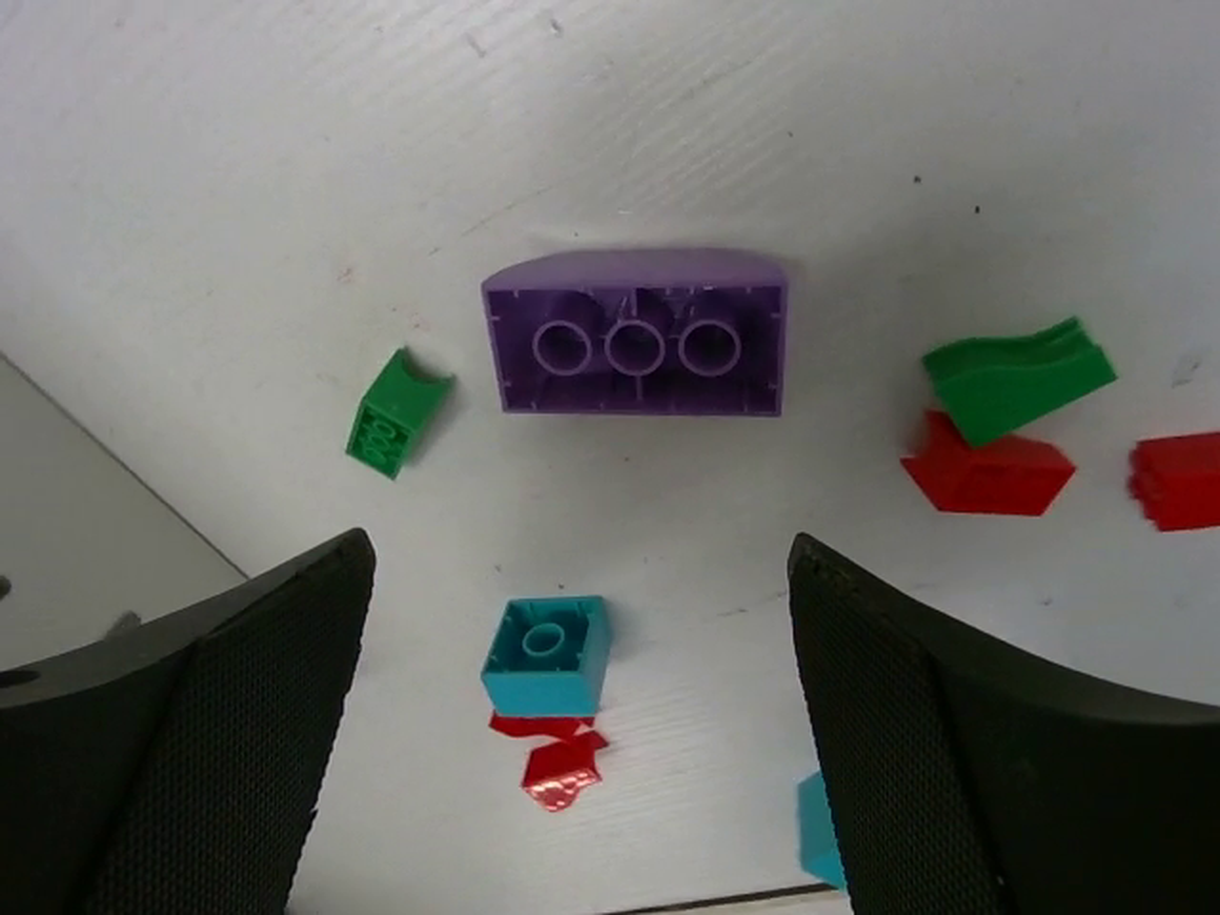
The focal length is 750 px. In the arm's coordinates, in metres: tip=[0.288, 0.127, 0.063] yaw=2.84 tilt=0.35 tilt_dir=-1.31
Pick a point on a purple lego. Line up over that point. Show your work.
Purple lego: at (599, 332)
Where the gripper would land: (629, 411)
Offset right in the picture ≈ -0.004 m
Offset up in the picture ≈ 0.030 m
Picture right, in the arm's axes = (cos(yaw), sin(yaw)) = (cos(2.84), sin(2.84)) = (-0.955, 0.297)
Picture up, in the arm's axes = (-sin(yaw), cos(yaw)) = (-0.297, -0.955)
Move = offset right * picture right + offset up * picture up = -0.004 * (-0.955, 0.297) + 0.030 * (-0.297, -0.955) = (-0.005, -0.030) m
Target = tip + move = (0.288, 0.127) + (-0.005, -0.030) = (0.283, 0.097) m
Length of the move = sqrt((-0.005)^2 + (-0.030)^2) = 0.030 m
Lined up already (within 0.02 m)? 0.030 >= 0.02, so no
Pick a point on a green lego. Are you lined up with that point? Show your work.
Green lego: at (997, 382)
Where the gripper would land: (629, 411)
Offset right in the picture ≈ 0.082 m
Offset up in the picture ≈ 0.023 m
Picture right, in the arm's axes = (cos(yaw), sin(yaw)) = (cos(2.84), sin(2.84)) = (-0.955, 0.297)
Picture up, in the arm's axes = (-sin(yaw), cos(yaw)) = (-0.297, -0.955)
Move = offset right * picture right + offset up * picture up = 0.082 * (-0.955, 0.297) + 0.023 * (-0.297, -0.955) = (-0.085, 0.002) m
Target = tip + move = (0.288, 0.127) + (-0.085, 0.002) = (0.203, 0.129) m
Length of the move = sqrt((-0.085)^2 + 0.002^2) = 0.085 m
Lined up (within 0.02 m)? 0.085 >= 0.02, so no
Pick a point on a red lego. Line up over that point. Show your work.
Red lego: at (1015, 475)
Where the gripper would land: (629, 411)
Offset right in the picture ≈ 0.092 m
Offset up in the picture ≈ -0.001 m
Picture right, in the arm's axes = (cos(yaw), sin(yaw)) = (cos(2.84), sin(2.84)) = (-0.955, 0.297)
Picture up, in the arm's axes = (-sin(yaw), cos(yaw)) = (-0.297, -0.955)
Move = offset right * picture right + offset up * picture up = 0.092 * (-0.955, 0.297) + (-0.001) * (-0.297, -0.955) = (-0.088, 0.028) m
Target = tip + move = (0.288, 0.127) + (-0.088, 0.028) = (0.200, 0.155) m
Length of the move = sqrt((-0.088)^2 + 0.028^2) = 0.092 m
Lined up already (within 0.02 m)? 0.092 >= 0.02, so no
